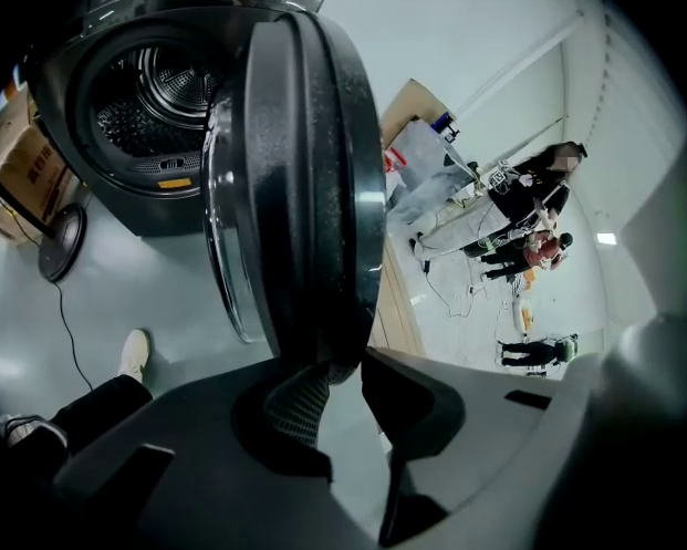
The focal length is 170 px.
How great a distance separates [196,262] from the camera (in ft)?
1.727

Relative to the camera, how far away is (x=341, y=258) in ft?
0.232

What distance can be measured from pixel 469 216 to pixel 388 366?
139.6 cm

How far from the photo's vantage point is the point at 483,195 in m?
0.937

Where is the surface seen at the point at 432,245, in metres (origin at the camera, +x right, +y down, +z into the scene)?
(0.784, -0.261, 1.358)

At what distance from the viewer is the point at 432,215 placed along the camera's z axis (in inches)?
76.55

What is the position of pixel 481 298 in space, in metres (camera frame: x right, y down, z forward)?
(2.053, 0.362, 2.054)

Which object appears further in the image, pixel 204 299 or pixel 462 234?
pixel 462 234

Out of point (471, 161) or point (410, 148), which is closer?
point (410, 148)

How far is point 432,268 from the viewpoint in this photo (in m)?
1.610

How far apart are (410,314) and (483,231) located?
2.668 feet

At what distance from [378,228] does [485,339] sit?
2822mm

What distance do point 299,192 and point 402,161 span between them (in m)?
0.759

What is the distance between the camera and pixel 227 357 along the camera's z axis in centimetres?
48.0

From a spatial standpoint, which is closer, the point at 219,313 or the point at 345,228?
the point at 345,228

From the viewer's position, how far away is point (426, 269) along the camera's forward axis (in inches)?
59.41

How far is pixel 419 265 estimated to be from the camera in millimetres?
1519

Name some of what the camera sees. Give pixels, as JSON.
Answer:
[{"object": "grey washer", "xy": [124, 205]}]
